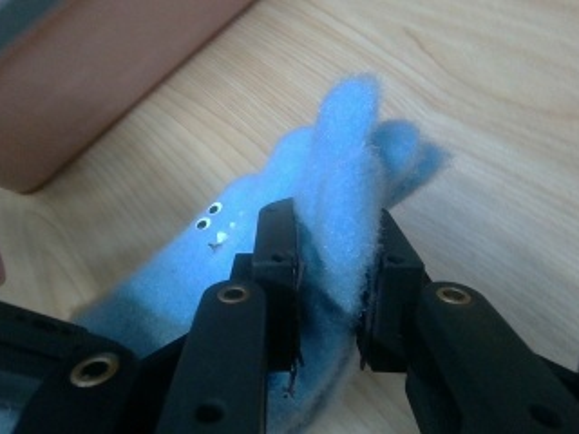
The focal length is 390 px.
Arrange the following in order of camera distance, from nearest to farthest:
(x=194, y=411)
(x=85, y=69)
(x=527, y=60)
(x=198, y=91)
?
(x=194, y=411)
(x=527, y=60)
(x=85, y=69)
(x=198, y=91)

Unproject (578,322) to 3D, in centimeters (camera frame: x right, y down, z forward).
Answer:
(9.4, 3.4, 12.9)

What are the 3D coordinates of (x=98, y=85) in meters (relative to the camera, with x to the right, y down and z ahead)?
(-0.112, -0.077, 0.227)

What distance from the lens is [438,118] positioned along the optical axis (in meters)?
0.177

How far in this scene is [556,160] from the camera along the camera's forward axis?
0.153m

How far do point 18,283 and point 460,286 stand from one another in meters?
0.239

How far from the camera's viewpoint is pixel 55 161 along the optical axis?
0.241m

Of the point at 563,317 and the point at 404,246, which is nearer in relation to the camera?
the point at 404,246

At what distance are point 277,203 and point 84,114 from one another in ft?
0.629

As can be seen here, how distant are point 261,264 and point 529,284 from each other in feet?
0.363

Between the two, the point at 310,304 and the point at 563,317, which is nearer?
the point at 310,304

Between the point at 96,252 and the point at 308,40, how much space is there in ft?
0.551

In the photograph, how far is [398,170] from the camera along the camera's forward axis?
0.094 metres

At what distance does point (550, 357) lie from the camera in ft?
0.417

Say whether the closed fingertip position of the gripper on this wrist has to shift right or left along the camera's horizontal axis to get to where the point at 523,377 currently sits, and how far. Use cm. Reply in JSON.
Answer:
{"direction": "right", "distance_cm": 2.4}

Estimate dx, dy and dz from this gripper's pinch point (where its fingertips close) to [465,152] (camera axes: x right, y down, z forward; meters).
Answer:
(0.067, -0.033, 0.054)

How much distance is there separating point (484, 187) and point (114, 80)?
8.16 inches

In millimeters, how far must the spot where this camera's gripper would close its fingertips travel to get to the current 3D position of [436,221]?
69

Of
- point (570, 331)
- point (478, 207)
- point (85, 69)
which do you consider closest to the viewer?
point (570, 331)

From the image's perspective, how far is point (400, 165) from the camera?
3.68 inches

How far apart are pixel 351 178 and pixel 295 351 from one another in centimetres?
3.6

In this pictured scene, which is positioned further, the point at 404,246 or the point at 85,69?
the point at 85,69

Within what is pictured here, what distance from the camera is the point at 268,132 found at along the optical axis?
8.12 inches

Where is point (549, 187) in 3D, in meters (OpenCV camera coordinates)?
(0.098, -0.011, 0.150)

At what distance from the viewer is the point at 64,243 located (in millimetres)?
221

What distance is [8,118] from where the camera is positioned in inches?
8.13

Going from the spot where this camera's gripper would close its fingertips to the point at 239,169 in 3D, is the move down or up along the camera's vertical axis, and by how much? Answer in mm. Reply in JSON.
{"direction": "up", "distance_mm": 31}
